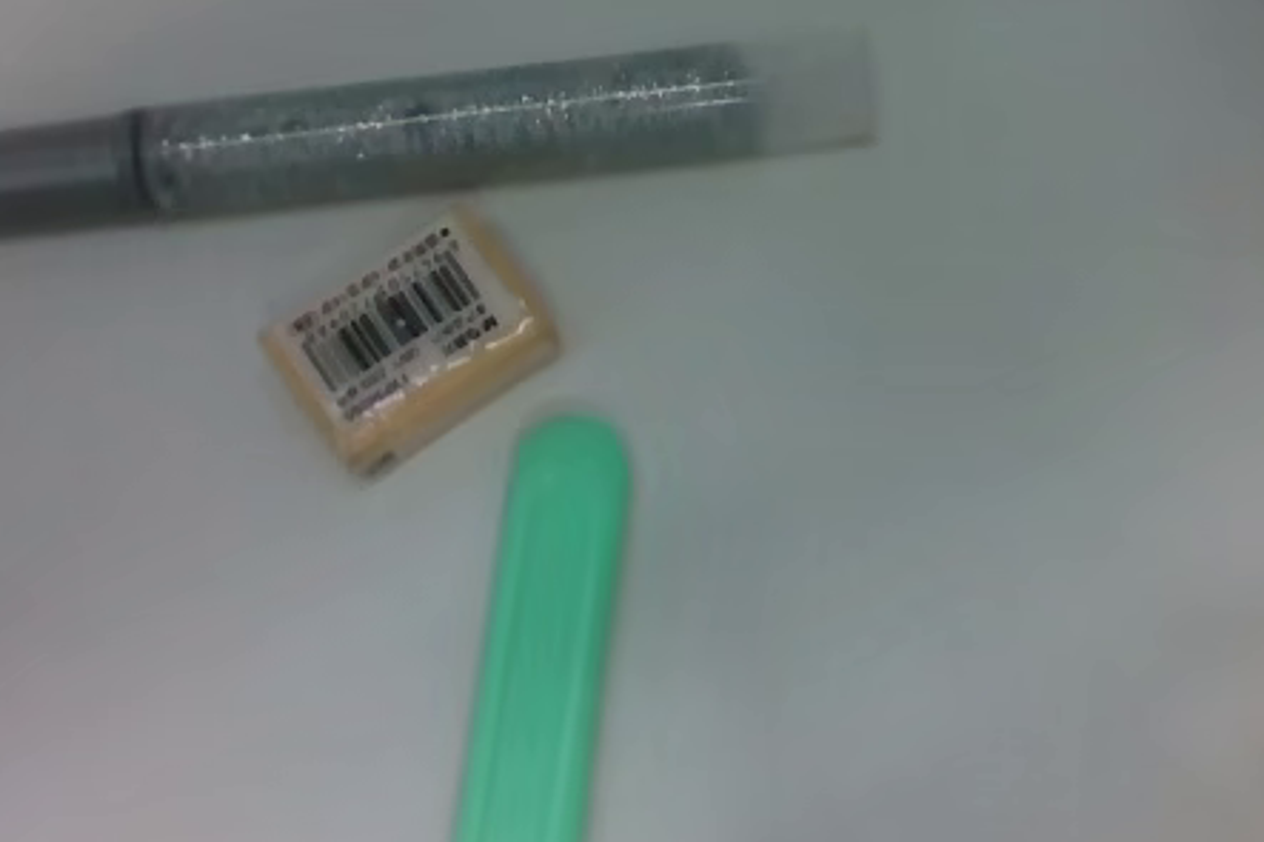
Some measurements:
Prompt: is the beige eraser thinner than 2 centimeters across
A. No
B. Yes
Response: A.

Prompt: Where along the depth axis is the beige eraser, counting from the camera?
A. 12.7 centimeters
B. 7.2 centimeters
C. 22.2 centimeters
Response: C.

